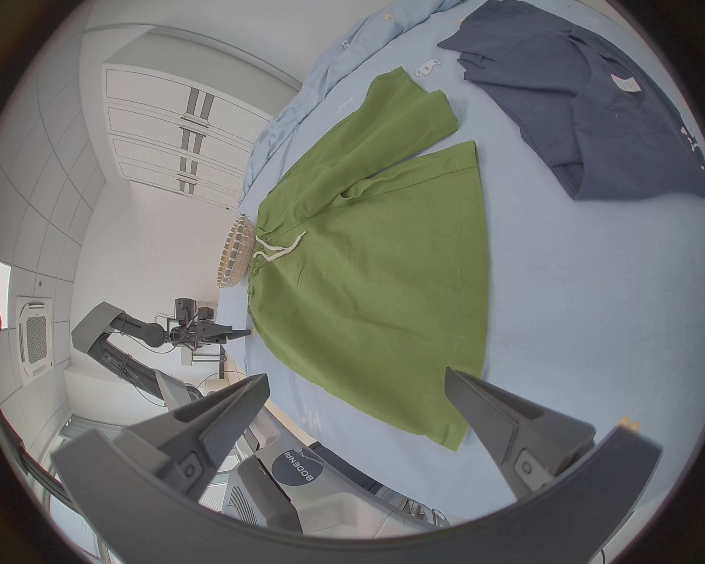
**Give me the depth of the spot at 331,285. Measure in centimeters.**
23.7cm

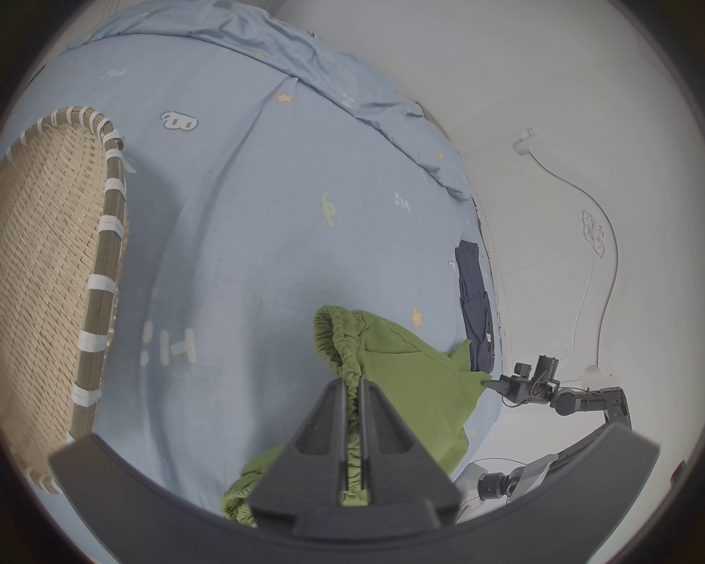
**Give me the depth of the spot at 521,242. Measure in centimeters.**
72.8cm

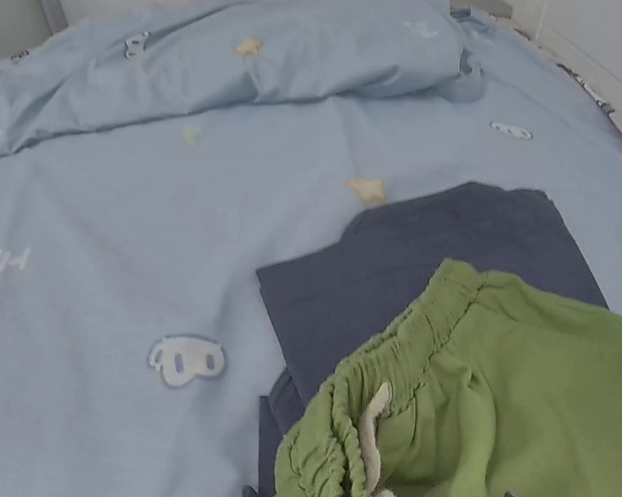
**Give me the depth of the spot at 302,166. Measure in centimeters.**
35.7cm

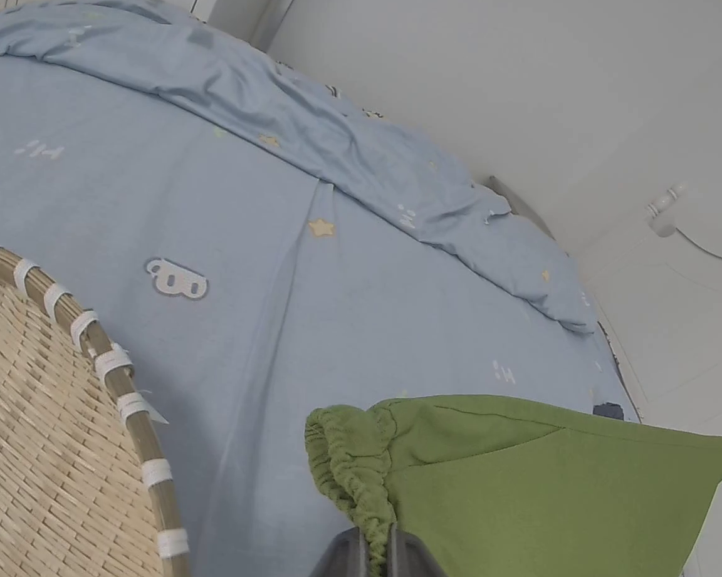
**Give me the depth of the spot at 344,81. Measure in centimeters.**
129.8cm

